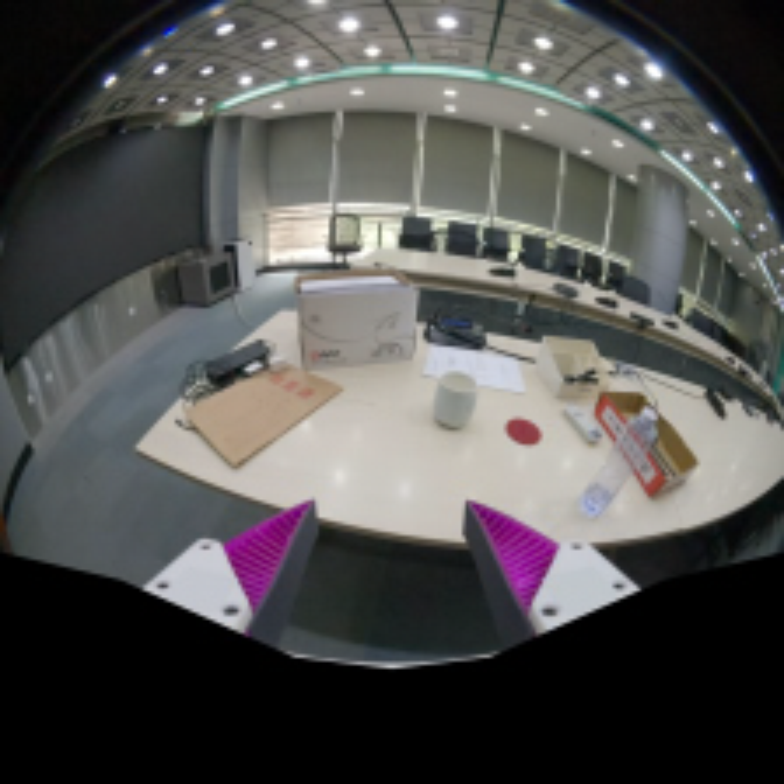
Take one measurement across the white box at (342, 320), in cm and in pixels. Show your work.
Physical size ≈ 30.9 cm
Opposite edges: (299, 320), (414, 320)
Size in pixels = 414 - 299 = 115 px
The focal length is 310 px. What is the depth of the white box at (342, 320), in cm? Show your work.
Distance = focal length * physical size / size in pixels = 310 * 30.9 / 115 = 83.3 cm
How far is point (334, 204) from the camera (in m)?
4.51
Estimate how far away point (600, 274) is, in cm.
468.5
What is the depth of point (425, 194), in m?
4.46
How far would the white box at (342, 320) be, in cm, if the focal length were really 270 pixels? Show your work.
Distance = focal length * physical size / size in pixels = 270 * 30.9 / 115 = 72.5 cm
